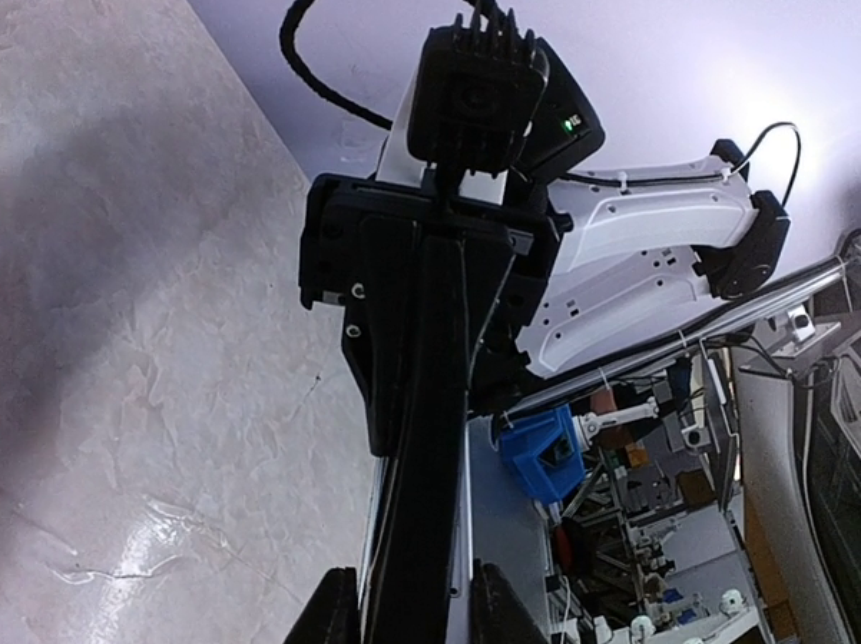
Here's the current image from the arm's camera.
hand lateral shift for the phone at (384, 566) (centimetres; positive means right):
-0.5
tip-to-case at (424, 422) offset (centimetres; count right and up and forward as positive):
(0.3, 2.7, 2.0)
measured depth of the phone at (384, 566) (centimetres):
7.7
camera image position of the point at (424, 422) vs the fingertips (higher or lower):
higher
